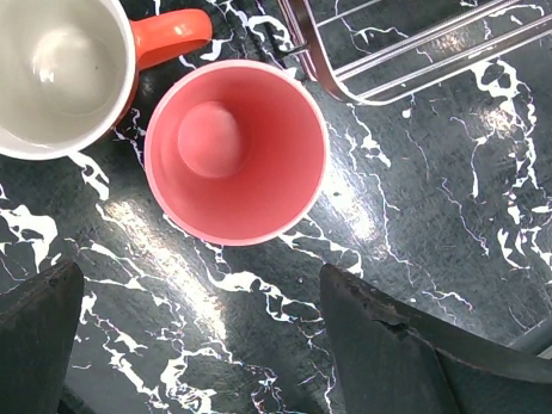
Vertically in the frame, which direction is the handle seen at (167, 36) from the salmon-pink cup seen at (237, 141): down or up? up
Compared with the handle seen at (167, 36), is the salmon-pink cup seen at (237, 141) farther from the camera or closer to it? farther
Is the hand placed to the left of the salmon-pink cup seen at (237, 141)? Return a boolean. true
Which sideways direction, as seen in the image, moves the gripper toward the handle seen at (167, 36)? left
